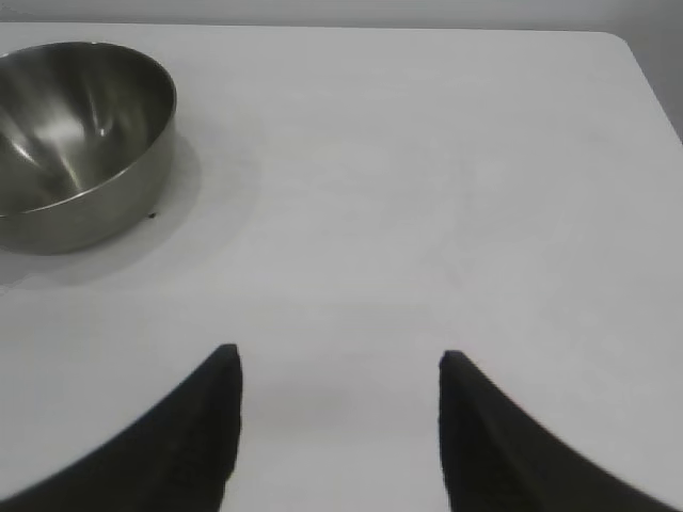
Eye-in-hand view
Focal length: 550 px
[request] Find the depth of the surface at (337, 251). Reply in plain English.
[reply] Along the camera's viewing axis, the surface at (337, 251) is 17.0 inches out.
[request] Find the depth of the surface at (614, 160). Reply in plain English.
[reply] The distance from the camera to the surface at (614, 160) is 19.5 inches.
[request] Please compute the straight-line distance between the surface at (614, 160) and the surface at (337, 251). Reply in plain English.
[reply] The surface at (614, 160) and the surface at (337, 251) sit about 10.5 inches from each other.
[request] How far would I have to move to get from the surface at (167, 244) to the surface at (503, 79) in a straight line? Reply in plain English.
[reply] The segment joining the surface at (167, 244) and the surface at (503, 79) has a length of 14.9 inches.
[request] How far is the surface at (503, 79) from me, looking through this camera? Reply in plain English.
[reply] The z-distance from the camera to the surface at (503, 79) is 22.6 inches.
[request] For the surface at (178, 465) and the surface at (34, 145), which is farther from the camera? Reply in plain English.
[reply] Between the surface at (178, 465) and the surface at (34, 145), the object deeper in the scene is the surface at (34, 145).
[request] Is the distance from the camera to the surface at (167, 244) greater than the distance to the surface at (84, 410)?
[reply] Yes
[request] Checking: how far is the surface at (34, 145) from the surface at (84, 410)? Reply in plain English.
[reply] The surface at (84, 410) lies at a distance from the surface at (34, 145) of about 10.4 inches.
